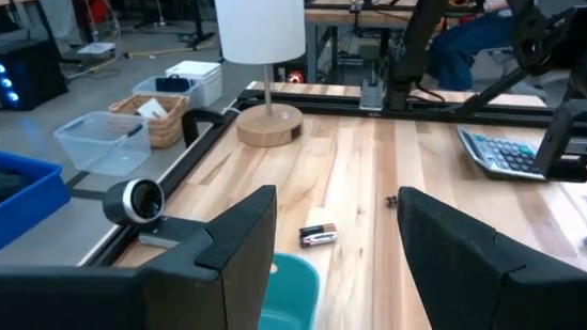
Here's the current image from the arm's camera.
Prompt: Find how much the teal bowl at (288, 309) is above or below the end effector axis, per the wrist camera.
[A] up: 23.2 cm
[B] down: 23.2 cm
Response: B

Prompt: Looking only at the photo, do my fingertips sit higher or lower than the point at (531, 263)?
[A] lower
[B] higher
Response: B

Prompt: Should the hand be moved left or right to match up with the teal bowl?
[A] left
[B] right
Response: A

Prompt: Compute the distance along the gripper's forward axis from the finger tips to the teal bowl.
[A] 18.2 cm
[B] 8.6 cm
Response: A

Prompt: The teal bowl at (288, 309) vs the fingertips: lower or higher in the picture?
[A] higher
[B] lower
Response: B

